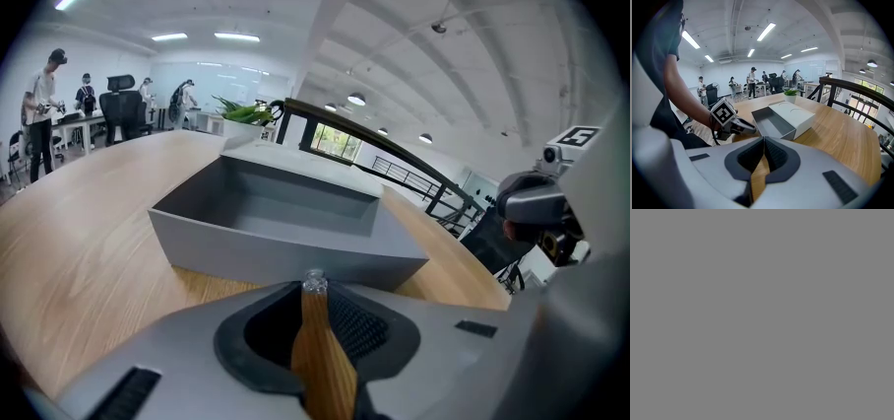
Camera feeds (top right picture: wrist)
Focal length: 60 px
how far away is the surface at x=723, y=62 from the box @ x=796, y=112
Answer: 647 centimeters.
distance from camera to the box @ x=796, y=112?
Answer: 30 centimeters.
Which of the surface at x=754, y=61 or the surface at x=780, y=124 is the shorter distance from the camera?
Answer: The surface at x=780, y=124.
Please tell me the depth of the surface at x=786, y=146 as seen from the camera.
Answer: 7 centimeters.
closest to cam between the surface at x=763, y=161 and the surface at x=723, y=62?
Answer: The surface at x=763, y=161.
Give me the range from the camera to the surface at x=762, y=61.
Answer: 521 centimeters.
